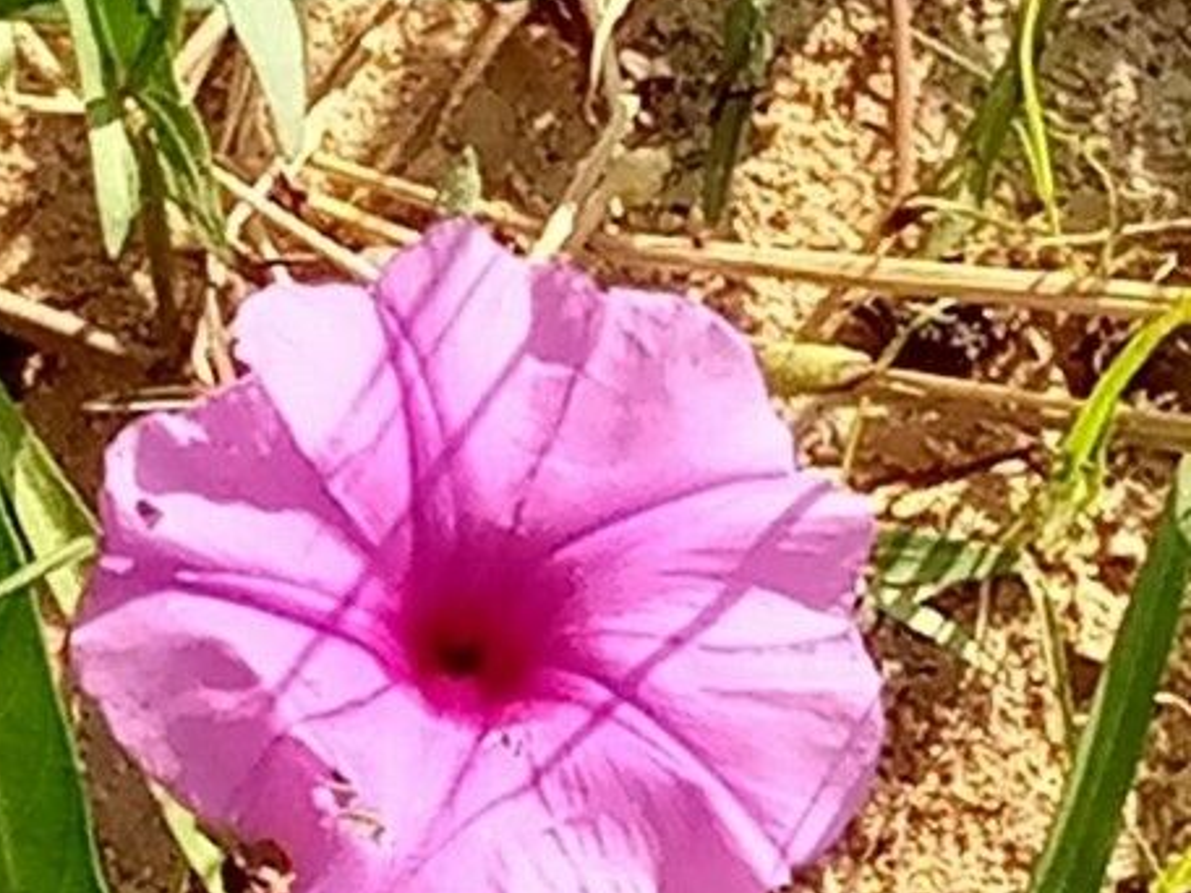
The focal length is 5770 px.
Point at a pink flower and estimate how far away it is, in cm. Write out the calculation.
Location: (489, 617)
Edge pixels: (113, 445), (857, 797)
Span in pixels = sqrt((857 - 113)**2 + (797 - 445)**2) = 823 px
Actual span ~ 5.4 cm
Depth = focal length * actual span / span in pixels = 5770 * 5.4 / 823 = 37.9 cm
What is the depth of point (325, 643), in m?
0.38
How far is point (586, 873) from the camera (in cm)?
37.4
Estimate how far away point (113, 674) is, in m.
0.37
